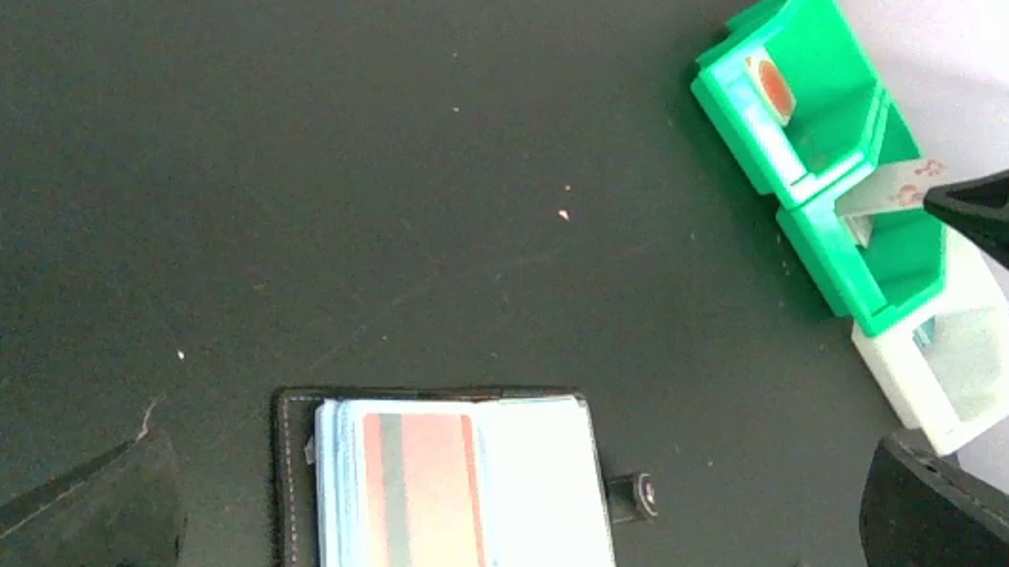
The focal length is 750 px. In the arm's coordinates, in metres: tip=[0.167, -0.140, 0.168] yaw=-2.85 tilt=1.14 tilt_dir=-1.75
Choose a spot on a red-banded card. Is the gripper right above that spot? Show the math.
Red-banded card: at (423, 528)
Spot straight below the gripper: (106, 554)
Gap right in the picture ~ 0.096 m
Gap up in the picture ~ 0.015 m
Picture right, in the arm's axes = (cos(yaw), sin(yaw)) = (cos(-2.85), sin(-2.85)) = (-0.958, -0.287)
Picture up, in the arm's axes = (-sin(yaw), cos(yaw)) = (0.287, -0.958)
Move = gap right * picture right + gap up * picture up = 0.096 * (-0.958, -0.287) + 0.015 * (0.287, -0.958) = (-0.088, -0.042) m
Goal = tip + move = (0.167, -0.140) + (-0.088, -0.042) = (0.079, -0.182) m
Length of the move = sqrt((-0.088)**2 + (-0.042)**2) = 0.098 m
Lined up (within 0.02 m)? 0.098 >= 0.02, so no
